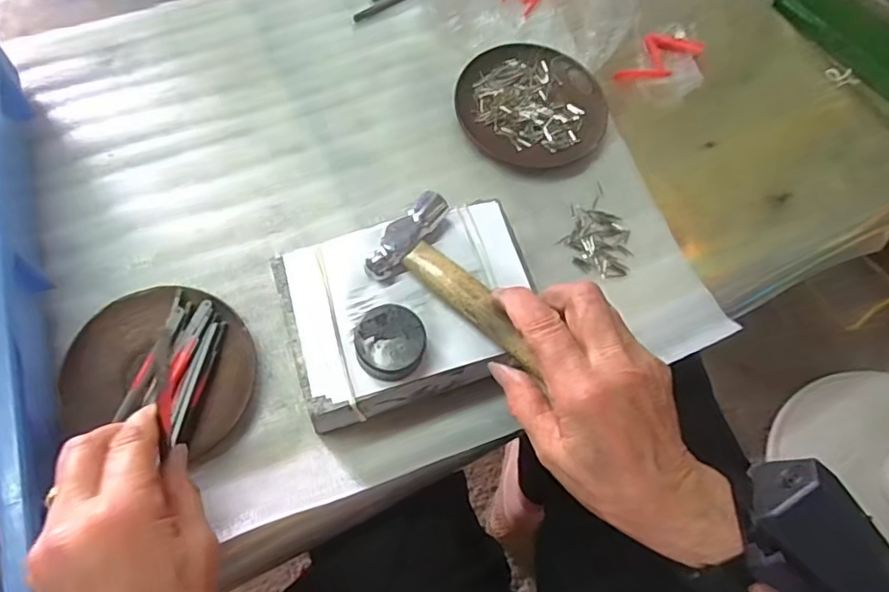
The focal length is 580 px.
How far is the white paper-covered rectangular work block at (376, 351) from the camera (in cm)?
35.9
